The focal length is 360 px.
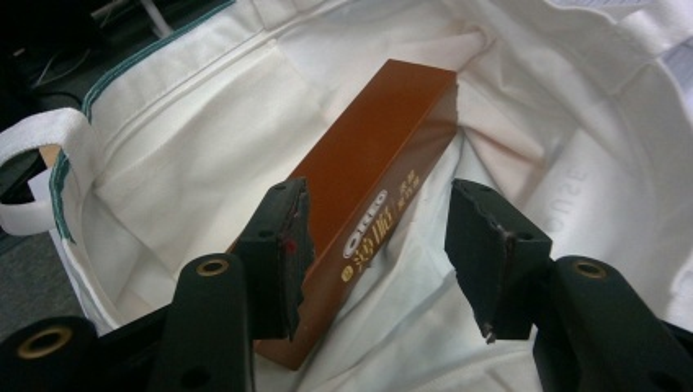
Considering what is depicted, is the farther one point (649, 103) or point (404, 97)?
point (404, 97)

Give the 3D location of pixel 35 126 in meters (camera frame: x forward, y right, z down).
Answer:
(0.145, -0.128, -0.029)

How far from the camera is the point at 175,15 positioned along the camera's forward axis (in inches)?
61.10

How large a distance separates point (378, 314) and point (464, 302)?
0.051 metres

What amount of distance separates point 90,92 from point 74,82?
1.873m

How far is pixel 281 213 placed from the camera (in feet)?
0.284

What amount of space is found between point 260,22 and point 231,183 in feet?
0.368

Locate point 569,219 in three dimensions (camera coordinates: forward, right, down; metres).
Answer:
(0.172, 0.108, 0.011)

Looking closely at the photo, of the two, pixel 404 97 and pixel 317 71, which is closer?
pixel 404 97

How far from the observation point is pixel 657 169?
0.510ft

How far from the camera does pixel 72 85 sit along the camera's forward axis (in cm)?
158.5

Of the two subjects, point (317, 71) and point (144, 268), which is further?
point (317, 71)

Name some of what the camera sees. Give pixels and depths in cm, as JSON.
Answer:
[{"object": "brown box", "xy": [371, 164], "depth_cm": 18.7}, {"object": "white bag", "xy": [203, 129], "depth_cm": 21.8}]

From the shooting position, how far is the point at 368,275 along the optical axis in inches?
8.40

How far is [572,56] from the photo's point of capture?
0.189 metres

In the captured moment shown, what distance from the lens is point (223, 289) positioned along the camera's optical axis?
6.5 centimetres

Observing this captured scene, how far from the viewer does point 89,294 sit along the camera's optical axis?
118 millimetres

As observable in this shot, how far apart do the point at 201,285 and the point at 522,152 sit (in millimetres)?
223
